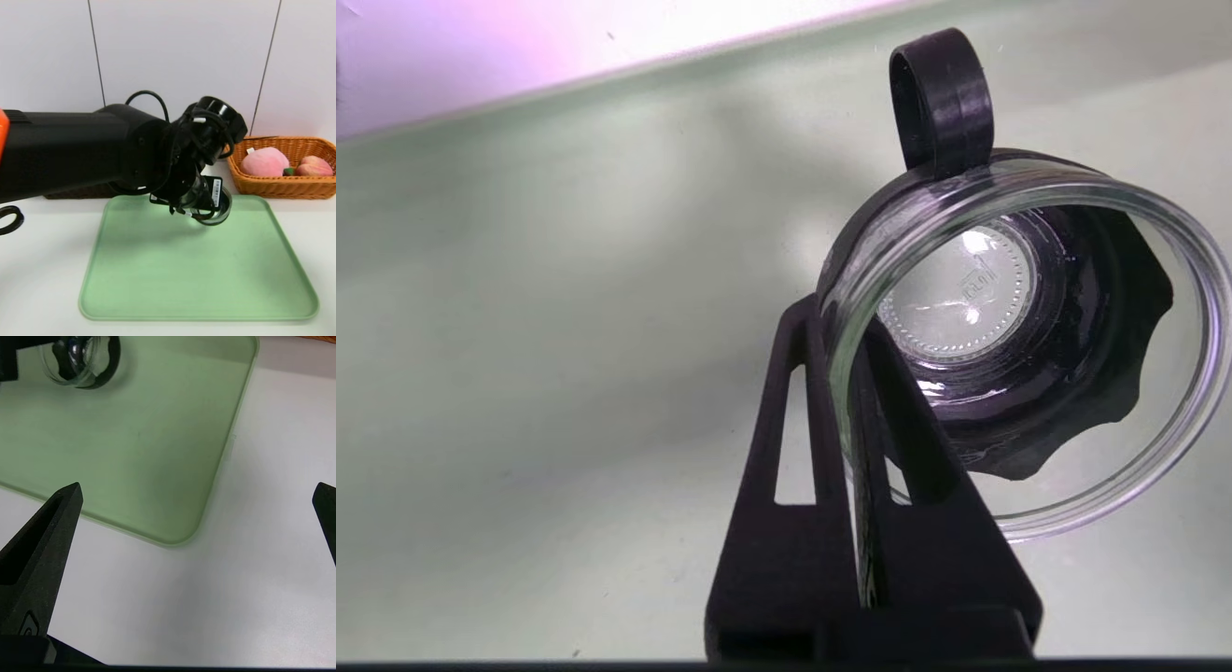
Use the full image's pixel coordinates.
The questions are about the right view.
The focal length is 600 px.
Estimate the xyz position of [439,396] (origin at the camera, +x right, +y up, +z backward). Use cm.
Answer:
(-11.6, -2.0, -20.0)

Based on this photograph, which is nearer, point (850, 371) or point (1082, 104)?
point (850, 371)

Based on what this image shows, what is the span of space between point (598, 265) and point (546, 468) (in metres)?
0.071

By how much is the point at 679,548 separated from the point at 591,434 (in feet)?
0.161

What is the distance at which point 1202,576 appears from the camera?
21.6cm

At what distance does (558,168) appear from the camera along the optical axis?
0.204 meters

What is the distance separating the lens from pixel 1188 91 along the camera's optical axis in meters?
0.220

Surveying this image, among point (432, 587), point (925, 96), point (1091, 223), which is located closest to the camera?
point (925, 96)

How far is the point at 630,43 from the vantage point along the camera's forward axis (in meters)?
0.208

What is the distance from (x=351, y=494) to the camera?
19.8 cm

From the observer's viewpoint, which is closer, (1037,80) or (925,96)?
(925,96)

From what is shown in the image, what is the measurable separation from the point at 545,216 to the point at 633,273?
3.5 cm

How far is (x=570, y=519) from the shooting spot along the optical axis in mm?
202

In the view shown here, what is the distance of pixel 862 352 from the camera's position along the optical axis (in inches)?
4.14

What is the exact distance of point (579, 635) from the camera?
20.1cm

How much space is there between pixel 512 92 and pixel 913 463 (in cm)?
19.5

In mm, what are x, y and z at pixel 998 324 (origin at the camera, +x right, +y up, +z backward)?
(49, 3, -136)

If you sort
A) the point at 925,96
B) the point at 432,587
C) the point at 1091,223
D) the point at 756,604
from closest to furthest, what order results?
the point at 756,604, the point at 925,96, the point at 1091,223, the point at 432,587

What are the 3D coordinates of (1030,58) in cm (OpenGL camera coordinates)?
(8.8, 10.0, -21.6)

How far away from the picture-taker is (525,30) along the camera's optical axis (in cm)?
20.6

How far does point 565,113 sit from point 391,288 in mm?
83

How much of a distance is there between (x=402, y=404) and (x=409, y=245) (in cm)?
5.3

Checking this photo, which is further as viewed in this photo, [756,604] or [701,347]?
[701,347]
